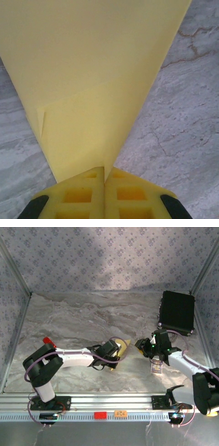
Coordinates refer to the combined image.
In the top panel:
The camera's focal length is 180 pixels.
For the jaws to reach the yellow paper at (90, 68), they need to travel 0.7 cm left, 5.0 cm up and 2.8 cm forward.
